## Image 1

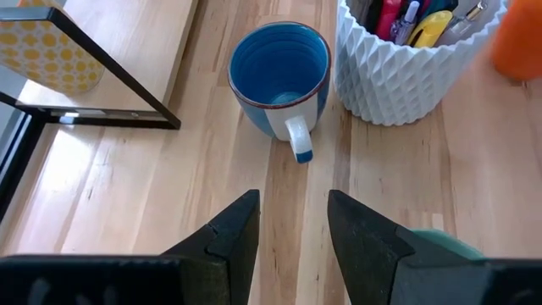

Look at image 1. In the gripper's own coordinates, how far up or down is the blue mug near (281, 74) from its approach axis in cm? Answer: Up: 3.6 cm.
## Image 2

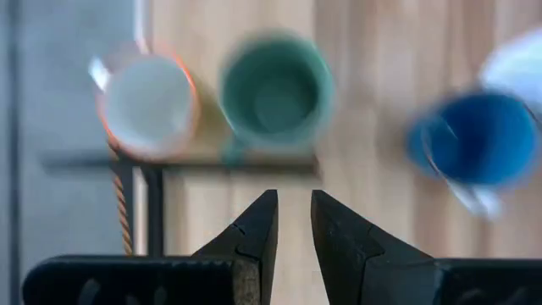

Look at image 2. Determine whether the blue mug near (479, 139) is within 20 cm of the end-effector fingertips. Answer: Nope.
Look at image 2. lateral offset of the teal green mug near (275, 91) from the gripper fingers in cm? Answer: Left: 0.8 cm.
